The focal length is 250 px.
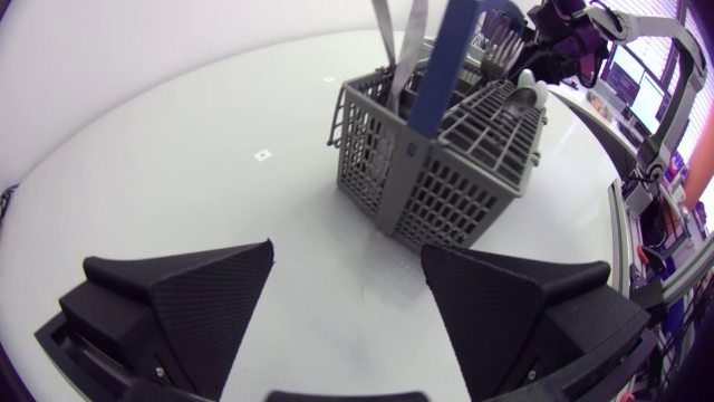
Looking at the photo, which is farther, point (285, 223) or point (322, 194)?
point (322, 194)

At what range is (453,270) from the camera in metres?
0.08

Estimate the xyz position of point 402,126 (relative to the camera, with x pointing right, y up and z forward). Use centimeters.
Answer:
(3.6, 3.7, 16.0)

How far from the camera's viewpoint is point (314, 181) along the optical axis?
0.27 metres

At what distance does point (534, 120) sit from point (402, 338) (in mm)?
238

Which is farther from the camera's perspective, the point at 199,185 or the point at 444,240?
the point at 199,185

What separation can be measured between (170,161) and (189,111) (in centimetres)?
12.3

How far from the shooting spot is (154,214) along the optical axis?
213 millimetres

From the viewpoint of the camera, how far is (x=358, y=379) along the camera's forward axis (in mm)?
144

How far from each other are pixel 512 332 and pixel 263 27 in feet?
2.31

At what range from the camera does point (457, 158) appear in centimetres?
14.4

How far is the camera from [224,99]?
1.215ft

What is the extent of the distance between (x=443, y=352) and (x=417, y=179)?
14.2 cm

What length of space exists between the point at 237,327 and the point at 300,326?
0.386ft

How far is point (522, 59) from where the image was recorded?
11.13 inches

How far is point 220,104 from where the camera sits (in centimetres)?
36.1

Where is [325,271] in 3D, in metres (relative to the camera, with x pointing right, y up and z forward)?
(-0.018, -0.075, 0.203)

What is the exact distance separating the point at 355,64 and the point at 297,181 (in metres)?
0.36

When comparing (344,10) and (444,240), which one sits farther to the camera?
(344,10)

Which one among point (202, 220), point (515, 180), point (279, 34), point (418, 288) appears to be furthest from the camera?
point (279, 34)

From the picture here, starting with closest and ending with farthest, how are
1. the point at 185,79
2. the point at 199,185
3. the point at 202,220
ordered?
the point at 202,220, the point at 199,185, the point at 185,79

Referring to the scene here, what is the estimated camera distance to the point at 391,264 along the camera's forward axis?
21.4 centimetres

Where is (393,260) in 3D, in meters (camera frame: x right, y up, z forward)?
(0.042, -0.070, 0.216)
